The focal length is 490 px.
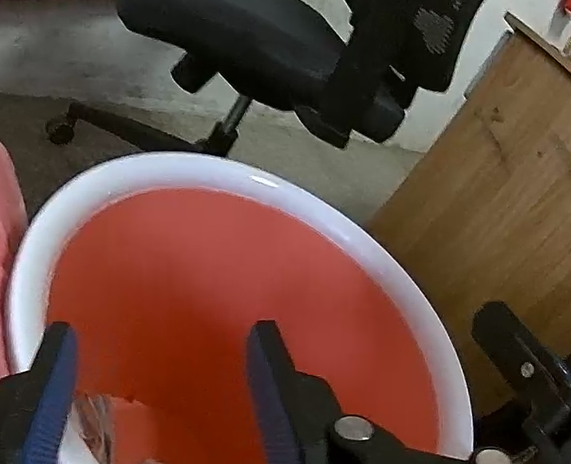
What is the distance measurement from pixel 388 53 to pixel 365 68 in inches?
1.26

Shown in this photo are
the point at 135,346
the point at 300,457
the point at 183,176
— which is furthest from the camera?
the point at 135,346

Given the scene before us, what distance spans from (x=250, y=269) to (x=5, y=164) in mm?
189

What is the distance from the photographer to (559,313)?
0.62m

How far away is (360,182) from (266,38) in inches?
42.93

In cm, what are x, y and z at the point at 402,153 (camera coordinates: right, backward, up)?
(51.5, -206.2, 32.7)

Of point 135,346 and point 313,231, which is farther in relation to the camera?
point 135,346

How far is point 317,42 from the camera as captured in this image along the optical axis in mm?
621

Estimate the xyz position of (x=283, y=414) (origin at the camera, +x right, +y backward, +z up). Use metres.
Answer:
(0.001, -0.091, -0.036)

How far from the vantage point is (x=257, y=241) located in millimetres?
354

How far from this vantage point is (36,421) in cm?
8.0

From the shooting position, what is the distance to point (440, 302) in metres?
0.75

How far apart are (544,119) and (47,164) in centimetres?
90.7

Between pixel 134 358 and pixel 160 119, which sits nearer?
pixel 134 358

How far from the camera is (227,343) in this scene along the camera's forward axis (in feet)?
1.34

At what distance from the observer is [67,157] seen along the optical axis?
0.95 m

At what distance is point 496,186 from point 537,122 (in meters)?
0.11

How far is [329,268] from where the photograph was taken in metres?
0.36

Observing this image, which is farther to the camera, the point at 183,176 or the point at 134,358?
the point at 134,358

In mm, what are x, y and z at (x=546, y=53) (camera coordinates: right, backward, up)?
(392, -600, 241)

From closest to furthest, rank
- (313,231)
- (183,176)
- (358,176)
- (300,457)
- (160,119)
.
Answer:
(300,457)
(183,176)
(313,231)
(160,119)
(358,176)

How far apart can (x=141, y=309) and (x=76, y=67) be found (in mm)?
896

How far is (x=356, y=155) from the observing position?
1.76 metres
